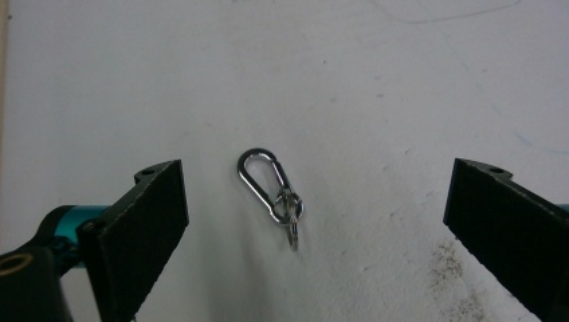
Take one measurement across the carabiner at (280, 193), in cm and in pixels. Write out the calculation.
Actual size ~ 1.7 cm
Edge pixels: (264, 205), (290, 186)
Size in the image = sqrt((290 - 264)**2 + (205 - 186)**2) = 32 px
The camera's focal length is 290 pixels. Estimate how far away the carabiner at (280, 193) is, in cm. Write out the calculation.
Distance = focal length * actual size / size in the image = 290 * 1.7 / 32 = 15.4 cm
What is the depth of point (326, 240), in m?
0.15
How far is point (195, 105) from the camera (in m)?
0.18
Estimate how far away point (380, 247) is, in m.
0.15
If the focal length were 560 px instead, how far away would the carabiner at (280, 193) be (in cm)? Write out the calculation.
Distance = focal length * actual size / size in the image = 560 * 1.7 / 32 = 29.8 cm
